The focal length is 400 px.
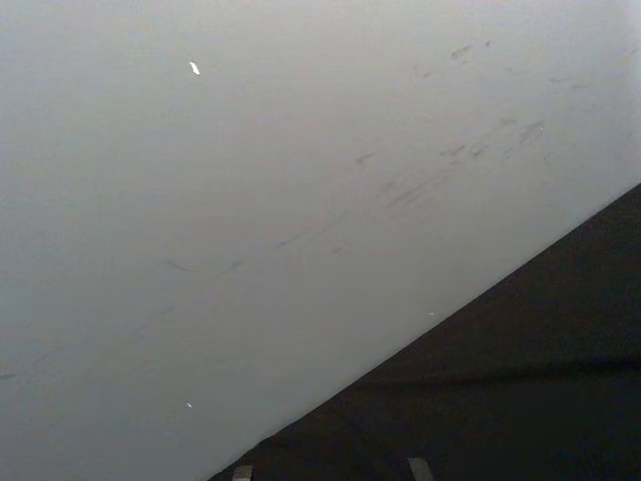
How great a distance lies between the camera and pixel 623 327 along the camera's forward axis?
0.248 m

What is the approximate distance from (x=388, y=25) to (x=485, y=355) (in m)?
0.311

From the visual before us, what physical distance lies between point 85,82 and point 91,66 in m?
0.013

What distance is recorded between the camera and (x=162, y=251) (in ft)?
1.145

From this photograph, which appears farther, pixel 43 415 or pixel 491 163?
pixel 491 163

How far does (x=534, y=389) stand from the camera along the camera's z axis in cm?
24.5

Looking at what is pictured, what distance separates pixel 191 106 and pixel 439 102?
25.1 centimetres

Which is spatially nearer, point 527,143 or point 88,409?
point 88,409

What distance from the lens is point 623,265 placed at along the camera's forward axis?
0.287 meters

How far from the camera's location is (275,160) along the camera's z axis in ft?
1.210

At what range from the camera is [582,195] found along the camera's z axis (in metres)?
0.442

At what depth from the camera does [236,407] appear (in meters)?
0.376

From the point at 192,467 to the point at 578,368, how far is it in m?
0.333

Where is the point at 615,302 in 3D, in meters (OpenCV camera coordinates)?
(0.199, 0.046, 0.265)

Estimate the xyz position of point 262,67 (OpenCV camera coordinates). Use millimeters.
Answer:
(-53, -148, 349)

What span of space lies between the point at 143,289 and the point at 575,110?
53.1 cm

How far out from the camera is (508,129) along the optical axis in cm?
45.4

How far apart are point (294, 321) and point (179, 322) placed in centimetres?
11.2

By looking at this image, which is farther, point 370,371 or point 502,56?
point 502,56

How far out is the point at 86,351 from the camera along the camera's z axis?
1.124ft

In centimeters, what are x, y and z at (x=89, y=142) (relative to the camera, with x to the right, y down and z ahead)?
(-18.6, -7.3, 31.4)
